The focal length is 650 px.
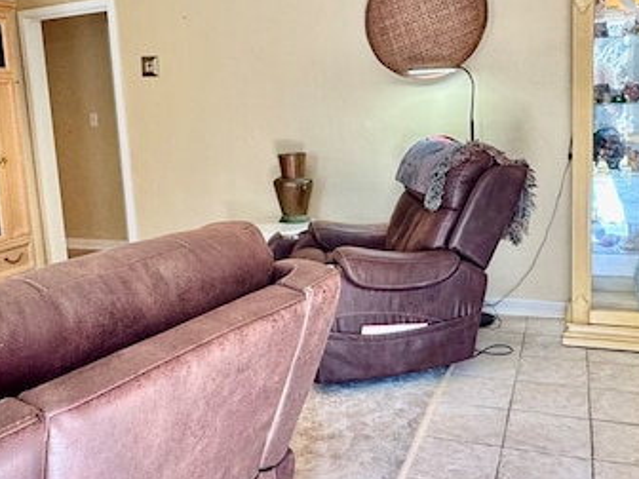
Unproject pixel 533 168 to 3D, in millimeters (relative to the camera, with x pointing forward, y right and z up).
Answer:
(3573, 1167, 396)

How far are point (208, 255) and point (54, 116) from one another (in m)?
5.28

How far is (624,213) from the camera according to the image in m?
3.41

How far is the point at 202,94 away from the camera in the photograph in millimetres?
4241

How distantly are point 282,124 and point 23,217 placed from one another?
185 centimetres

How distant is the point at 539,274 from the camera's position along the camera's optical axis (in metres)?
3.70

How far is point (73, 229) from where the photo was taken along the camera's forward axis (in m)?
6.12

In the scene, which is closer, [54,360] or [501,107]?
[54,360]

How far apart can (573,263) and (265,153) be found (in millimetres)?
1958

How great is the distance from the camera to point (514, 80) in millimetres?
3522

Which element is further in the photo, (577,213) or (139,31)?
(139,31)

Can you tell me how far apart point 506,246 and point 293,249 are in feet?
4.06

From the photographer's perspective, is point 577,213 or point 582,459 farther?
point 577,213

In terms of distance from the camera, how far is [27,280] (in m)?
1.08

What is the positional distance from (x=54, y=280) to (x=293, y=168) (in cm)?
277

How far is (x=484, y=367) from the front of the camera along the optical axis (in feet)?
10.1

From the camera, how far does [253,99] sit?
4116 millimetres

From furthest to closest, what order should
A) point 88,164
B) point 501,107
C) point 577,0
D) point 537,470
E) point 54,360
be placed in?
point 88,164 → point 501,107 → point 577,0 → point 537,470 → point 54,360

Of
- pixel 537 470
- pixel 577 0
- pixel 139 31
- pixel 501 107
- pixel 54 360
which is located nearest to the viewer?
pixel 54 360

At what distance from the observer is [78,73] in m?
5.75

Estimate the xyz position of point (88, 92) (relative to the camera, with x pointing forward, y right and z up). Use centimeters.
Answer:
(574, -210, 134)

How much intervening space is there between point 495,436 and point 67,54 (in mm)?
5027

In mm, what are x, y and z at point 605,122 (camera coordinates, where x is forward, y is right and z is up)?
(3275, 1431, 591)
